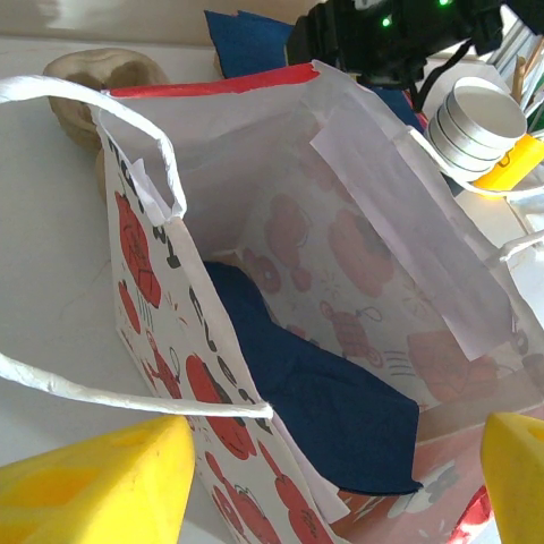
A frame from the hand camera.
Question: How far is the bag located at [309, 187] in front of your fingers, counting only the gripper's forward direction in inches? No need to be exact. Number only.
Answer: 8

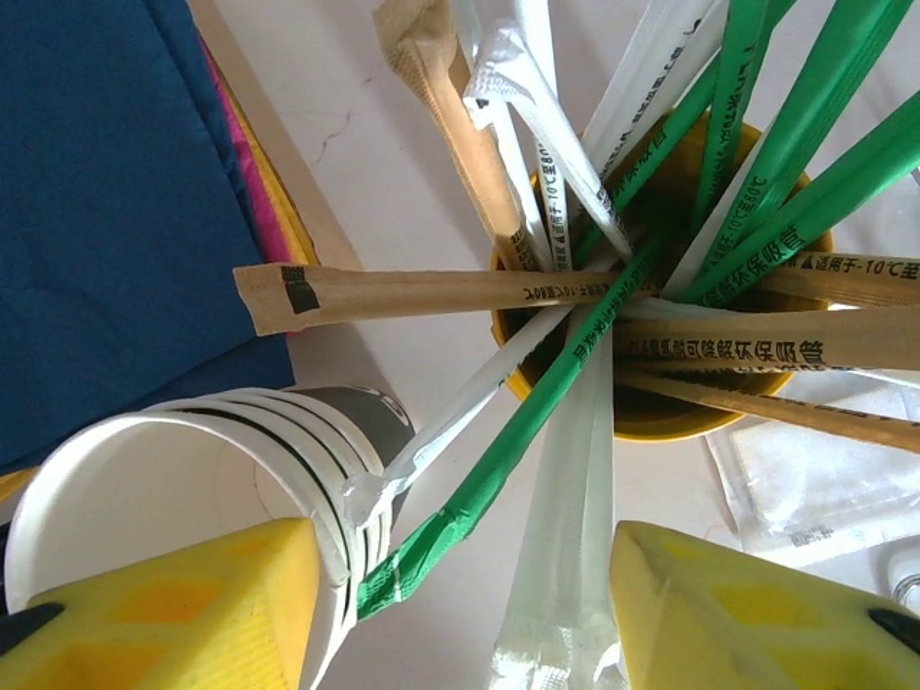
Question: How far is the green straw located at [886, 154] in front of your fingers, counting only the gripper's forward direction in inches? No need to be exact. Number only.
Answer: 2

